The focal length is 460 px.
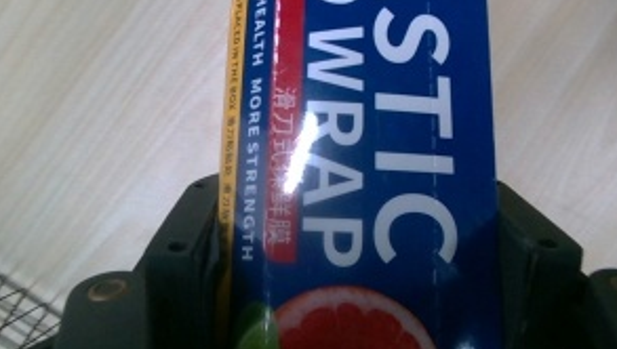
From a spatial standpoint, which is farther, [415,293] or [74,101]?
[74,101]

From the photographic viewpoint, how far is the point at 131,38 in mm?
232

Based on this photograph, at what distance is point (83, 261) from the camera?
231 mm

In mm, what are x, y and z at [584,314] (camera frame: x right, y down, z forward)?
(41, 21, 69)

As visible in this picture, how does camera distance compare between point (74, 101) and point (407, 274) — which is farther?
point (74, 101)

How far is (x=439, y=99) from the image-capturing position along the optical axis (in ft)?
0.286

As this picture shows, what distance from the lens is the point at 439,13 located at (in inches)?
3.63

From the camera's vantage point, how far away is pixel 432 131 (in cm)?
8.5

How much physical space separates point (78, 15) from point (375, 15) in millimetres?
198

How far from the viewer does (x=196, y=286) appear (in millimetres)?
71

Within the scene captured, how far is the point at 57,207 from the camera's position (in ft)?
0.753

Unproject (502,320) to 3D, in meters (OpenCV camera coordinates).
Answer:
(0.033, 0.025, 0.079)

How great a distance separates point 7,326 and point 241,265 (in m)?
0.216

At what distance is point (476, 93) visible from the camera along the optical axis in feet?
0.290

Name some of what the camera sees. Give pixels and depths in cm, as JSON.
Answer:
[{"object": "box", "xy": [359, 186], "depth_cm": 8.1}]

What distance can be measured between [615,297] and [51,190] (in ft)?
0.786

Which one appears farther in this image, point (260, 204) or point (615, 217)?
point (615, 217)

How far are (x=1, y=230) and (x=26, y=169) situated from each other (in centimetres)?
3.4
